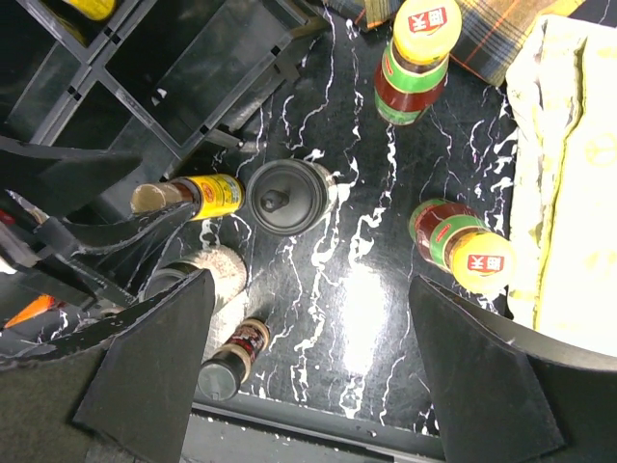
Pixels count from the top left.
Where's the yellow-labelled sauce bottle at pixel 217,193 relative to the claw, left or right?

Left

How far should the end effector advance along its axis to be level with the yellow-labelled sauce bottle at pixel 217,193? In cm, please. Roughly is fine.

17 cm

